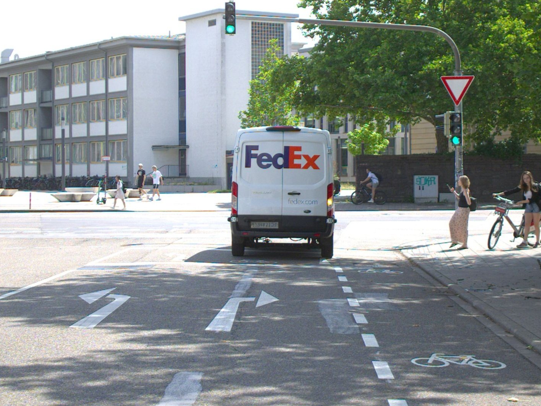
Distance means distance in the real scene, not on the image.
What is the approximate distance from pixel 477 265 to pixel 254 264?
395 cm

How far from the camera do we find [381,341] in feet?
41.3

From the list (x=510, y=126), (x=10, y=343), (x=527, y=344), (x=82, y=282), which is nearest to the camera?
(x=10, y=343)

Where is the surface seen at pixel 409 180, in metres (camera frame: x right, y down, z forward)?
(6.80, -1.08, 63.86)

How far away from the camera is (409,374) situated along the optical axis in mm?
10539

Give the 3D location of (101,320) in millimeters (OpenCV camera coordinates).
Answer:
(-1812, 1252, 13902)

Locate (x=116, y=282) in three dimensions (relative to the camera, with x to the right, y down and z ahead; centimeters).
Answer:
(-225, 116, 1905)

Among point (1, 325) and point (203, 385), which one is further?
point (1, 325)

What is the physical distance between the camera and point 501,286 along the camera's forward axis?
1887cm

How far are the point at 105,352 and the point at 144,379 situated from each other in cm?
156

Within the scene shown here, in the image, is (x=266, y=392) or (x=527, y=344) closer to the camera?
(x=266, y=392)

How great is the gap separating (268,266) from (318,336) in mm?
9927

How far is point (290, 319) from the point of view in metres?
14.5

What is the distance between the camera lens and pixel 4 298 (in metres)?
16.5

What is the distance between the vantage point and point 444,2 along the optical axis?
209ft

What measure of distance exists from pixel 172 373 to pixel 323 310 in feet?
17.9

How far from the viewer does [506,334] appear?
533 inches

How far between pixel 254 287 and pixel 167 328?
17.6ft

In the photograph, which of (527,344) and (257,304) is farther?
(257,304)

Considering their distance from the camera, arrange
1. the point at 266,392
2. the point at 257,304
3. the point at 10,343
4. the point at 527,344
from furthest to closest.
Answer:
1. the point at 257,304
2. the point at 527,344
3. the point at 10,343
4. the point at 266,392

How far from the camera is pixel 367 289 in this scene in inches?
744

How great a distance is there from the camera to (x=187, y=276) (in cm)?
2019

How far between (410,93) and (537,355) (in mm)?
46776
